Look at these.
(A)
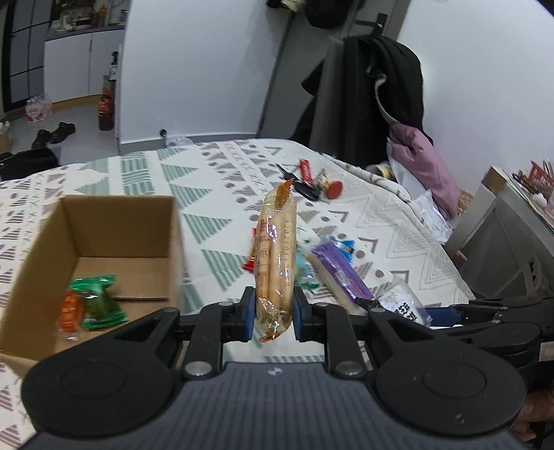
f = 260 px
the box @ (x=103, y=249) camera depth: 28.7 cm.
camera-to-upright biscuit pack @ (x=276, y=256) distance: 15.2 cm.
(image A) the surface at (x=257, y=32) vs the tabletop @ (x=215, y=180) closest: The tabletop @ (x=215, y=180).
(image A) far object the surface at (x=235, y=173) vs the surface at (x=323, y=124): The surface at (x=323, y=124).
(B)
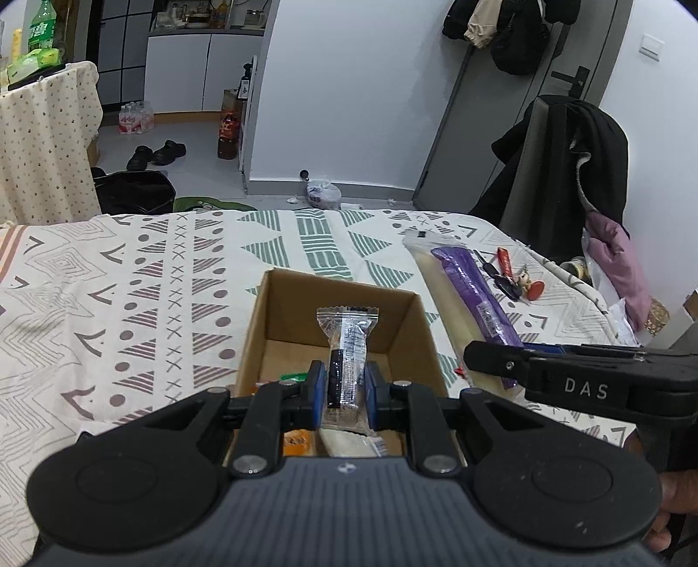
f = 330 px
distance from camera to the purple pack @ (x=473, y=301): 19.6 cm.
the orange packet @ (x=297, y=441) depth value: 23.4 cm.
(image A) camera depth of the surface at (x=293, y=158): 61.8 cm.
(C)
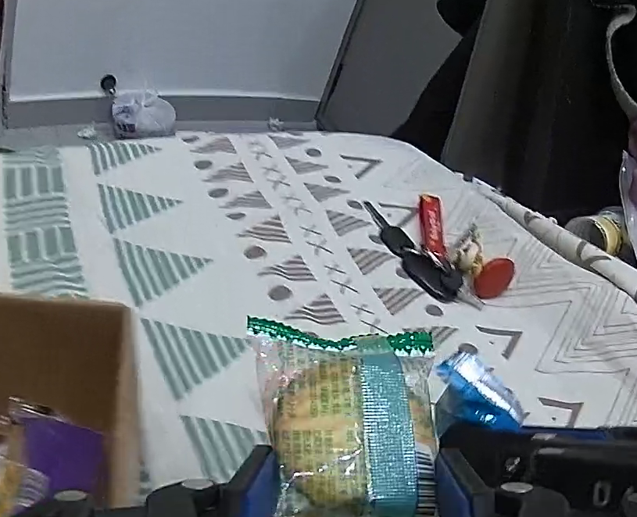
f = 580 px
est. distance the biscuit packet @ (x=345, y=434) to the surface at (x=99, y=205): 39.0 cm.
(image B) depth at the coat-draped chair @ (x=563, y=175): 66.5 cm.
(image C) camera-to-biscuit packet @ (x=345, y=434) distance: 14.9 cm.
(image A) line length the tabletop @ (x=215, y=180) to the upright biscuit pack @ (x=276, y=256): 36.7 cm.
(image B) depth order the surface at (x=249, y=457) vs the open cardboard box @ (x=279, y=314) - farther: The open cardboard box @ (x=279, y=314).
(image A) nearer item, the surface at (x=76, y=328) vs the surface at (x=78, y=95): The surface at (x=76, y=328).
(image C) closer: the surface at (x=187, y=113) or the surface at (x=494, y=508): The surface at (x=494, y=508).
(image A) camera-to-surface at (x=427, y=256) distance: 43.3 cm.
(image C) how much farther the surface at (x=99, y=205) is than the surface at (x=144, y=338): 9.7 cm.
